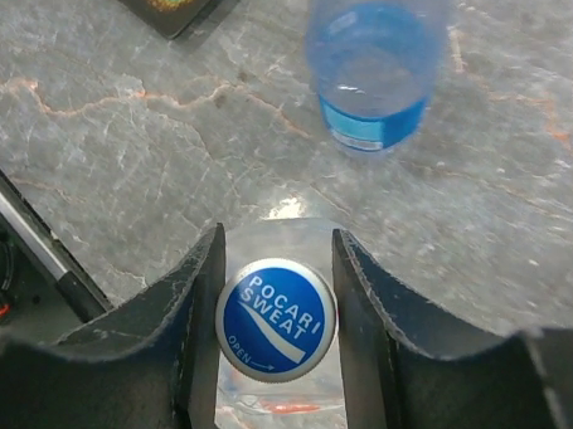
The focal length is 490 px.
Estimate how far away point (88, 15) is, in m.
0.406
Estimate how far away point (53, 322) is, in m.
0.343
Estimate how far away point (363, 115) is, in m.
0.239
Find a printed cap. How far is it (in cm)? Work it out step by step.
Location: (276, 322)
Edges: (275, 258), (275, 381)
Size in the image = 381 − 258 = 123 px
Actual size ≈ 2.9 cm
Depth = focal length × actual size ÷ size in the image = 490 × 2.9 ÷ 123 = 11.6 cm
